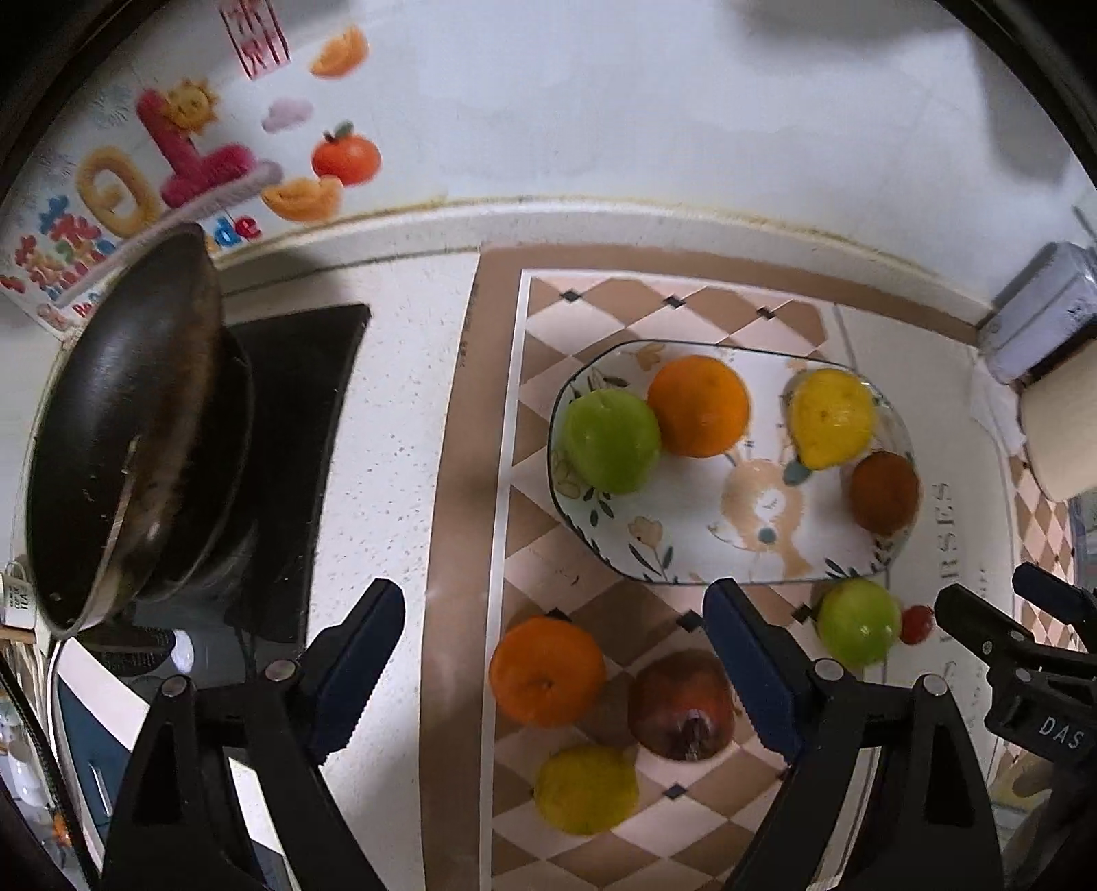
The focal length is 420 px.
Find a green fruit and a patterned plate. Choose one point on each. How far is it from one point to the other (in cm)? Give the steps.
Green fruit: pixel (611, 431), depth ≈ 21.6 cm
Patterned plate: pixel (748, 515), depth ≈ 25.0 cm
Gap across the image ≈ 10.9 cm
Depth gap = 25.0 − 21.6 = 3.4 cm
Total distance = √(gap across the image² + depth gap²) = √(10.9² + 3.4²) = 11.4 cm
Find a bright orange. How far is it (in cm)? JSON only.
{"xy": [698, 400], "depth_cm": 22.3}
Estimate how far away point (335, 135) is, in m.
0.22
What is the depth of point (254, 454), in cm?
28.2
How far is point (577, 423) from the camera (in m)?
0.22
